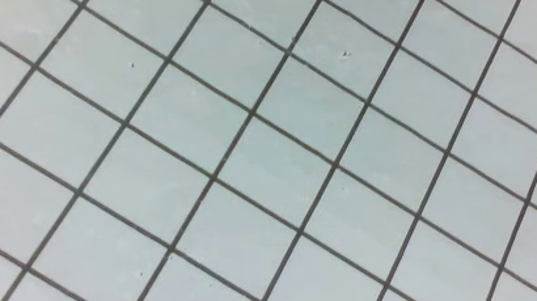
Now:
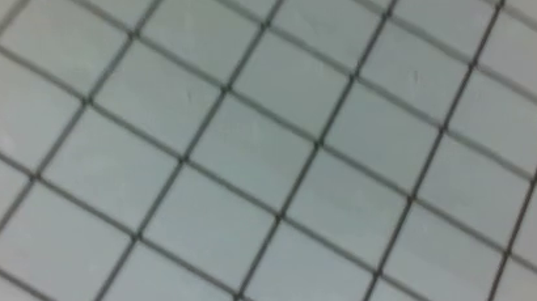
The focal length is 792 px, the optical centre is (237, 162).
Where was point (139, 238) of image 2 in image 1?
[81, 194]
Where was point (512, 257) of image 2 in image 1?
[424, 221]
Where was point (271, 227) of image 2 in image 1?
[205, 188]
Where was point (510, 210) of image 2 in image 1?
[425, 179]
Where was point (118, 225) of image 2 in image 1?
[61, 182]
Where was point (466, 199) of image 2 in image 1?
[386, 168]
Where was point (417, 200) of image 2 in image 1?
[341, 168]
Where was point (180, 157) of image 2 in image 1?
[122, 121]
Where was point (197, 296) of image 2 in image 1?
[133, 249]
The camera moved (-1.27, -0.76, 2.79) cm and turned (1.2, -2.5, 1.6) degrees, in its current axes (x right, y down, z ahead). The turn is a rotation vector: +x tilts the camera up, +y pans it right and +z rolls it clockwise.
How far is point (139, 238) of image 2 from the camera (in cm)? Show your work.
Same point in image 1: (81, 194)
Lens distortion: small
Without the rotation = (81, 194) rotated by (-1.2, 2.5, -1.6) degrees = (118, 214)
Disparity in y = 214 - 238 = -24 px
Pixels from centre = 214 - 162 = 52 px
Depth = (focal length · move down - pixels from centre · move ahead) / disparity = (792 · (-0.76) - 52 · 2.79) / (-24) = (-601.92 - 145.08) / (-24) = -747 / (-24) = 31.1 cm
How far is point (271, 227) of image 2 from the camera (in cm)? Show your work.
Same point in image 1: (205, 188)
Lens distortion: small
Without the rotation = (205, 188) rotated by (-1.2, 2.5, -1.6) degrees = (241, 205)
Disparity in x = 241 - 271 = -30 px
Pixels from centre = 241 - 237 = 4 px
Depth = (focal length · move right - pixels from centre · move ahead) / disparity = (792 · (-1.27) - 4 · 2.79) / (-30) = (-1005.84 - 11.16) / (-30) = -1017 / (-30) = 33.9 cm
